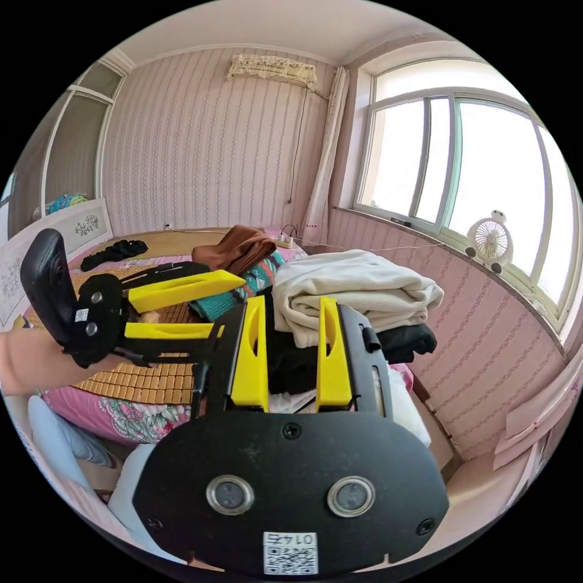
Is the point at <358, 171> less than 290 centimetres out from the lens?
yes
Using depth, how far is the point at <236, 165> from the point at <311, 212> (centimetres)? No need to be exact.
94 centimetres
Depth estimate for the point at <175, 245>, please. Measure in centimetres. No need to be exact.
110 centimetres
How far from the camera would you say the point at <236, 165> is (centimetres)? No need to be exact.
138 centimetres
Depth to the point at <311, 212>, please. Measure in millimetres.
1676 millimetres
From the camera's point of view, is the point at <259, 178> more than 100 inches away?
no
